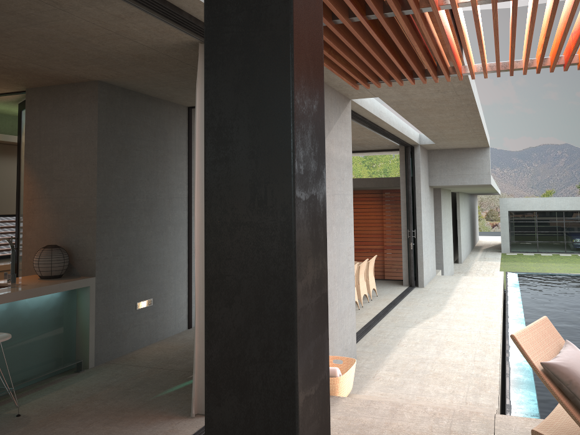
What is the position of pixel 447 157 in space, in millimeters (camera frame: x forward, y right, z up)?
(13763, 3981, 1501)

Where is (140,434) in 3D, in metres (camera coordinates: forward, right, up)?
(4.10, -1.06, -1.53)

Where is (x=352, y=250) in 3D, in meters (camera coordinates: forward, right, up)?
(6.96, 0.79, -0.41)

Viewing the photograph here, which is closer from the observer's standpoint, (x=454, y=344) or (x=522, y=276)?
(x=454, y=344)

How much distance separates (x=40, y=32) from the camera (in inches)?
162

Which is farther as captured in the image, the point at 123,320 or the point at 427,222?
the point at 427,222

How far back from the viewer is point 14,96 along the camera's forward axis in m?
6.51

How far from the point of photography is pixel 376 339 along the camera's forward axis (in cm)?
804

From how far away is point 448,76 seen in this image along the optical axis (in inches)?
195

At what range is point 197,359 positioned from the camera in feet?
14.6

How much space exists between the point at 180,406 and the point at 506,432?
249cm

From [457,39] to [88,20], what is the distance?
289 centimetres

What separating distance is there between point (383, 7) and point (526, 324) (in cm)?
703

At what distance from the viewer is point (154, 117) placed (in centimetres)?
666

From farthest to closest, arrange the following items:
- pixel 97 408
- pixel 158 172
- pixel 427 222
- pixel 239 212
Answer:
pixel 427 222, pixel 158 172, pixel 97 408, pixel 239 212

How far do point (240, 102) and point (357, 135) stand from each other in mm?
10286

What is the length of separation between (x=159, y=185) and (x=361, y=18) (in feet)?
13.6

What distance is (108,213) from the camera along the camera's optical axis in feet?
19.5

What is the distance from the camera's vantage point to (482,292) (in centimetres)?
1188

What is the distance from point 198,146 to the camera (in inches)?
173

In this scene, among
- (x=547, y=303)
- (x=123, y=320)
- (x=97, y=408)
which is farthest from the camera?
(x=547, y=303)

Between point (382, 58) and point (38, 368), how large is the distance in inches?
166

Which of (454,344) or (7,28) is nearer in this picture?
(7,28)
